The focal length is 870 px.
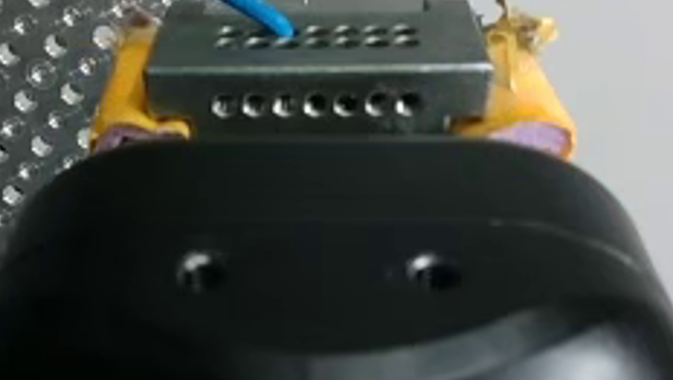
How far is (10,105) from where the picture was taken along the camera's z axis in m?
0.36

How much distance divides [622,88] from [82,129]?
223 mm

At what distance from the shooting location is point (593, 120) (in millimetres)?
369

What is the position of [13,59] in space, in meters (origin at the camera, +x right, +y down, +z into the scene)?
(-0.132, -0.053, 0.349)

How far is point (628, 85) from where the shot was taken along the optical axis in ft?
1.19

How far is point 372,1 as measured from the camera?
33.8 centimetres

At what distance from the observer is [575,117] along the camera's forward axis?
0.37 metres

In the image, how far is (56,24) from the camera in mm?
340

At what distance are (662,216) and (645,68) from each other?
70mm

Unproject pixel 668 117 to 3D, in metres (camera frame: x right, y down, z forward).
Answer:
(0.137, -0.030, 0.370)

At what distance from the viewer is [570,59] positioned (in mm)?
357

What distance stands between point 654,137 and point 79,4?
24.1 centimetres

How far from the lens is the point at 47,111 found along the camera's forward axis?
0.36m

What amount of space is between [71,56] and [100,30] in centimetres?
1.7

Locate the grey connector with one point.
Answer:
(317,73)
